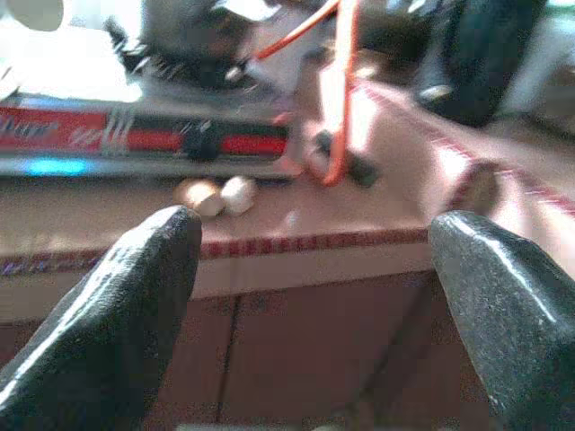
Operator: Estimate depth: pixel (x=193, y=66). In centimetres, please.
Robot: 49.6 cm
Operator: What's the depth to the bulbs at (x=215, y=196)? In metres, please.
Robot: 0.410 m
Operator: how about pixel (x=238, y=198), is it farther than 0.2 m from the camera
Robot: Yes
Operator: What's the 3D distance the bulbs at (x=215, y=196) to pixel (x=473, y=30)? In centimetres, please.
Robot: 45.0 cm
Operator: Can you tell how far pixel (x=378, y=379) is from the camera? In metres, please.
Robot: 0.822 m
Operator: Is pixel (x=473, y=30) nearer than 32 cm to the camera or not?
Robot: No
